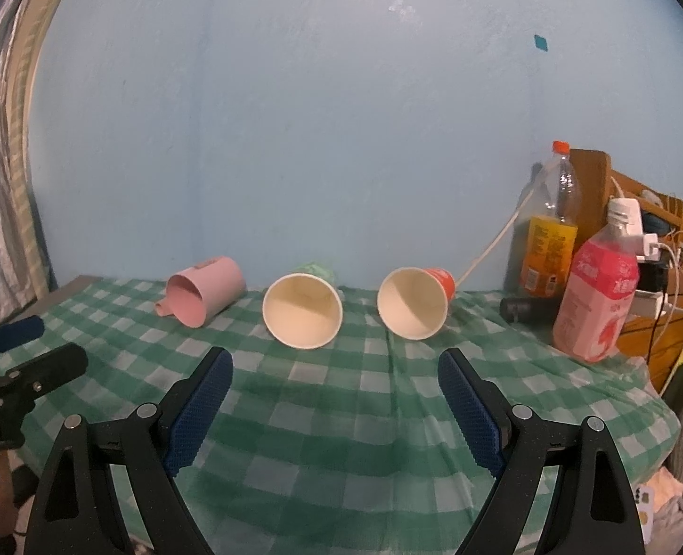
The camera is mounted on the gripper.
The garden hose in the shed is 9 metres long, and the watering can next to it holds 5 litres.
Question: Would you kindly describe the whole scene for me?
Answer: Three cups lie on their sides in a row on a table covered with a green and white cloth, in front of a light blue wall. Two bottles stand on the right near some cables and a wooden object. Dark gripper parts are visible along the bottom and at the left edge.

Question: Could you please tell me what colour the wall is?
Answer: The wall is light blue.

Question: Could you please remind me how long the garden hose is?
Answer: The garden hose is 9 metres long.

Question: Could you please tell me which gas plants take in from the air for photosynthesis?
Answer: Carbon dioxide

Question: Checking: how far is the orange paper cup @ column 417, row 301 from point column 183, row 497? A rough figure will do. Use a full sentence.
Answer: A string stretched from the orange paper cup @ column 417, row 301 to point column 183, row 497 would measure 0.34 metres.

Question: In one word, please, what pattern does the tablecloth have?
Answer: Checkered

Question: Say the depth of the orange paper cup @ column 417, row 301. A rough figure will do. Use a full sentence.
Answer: Looking through the camera, the orange paper cup @ column 417, row 301 is about 0.38 metres away.

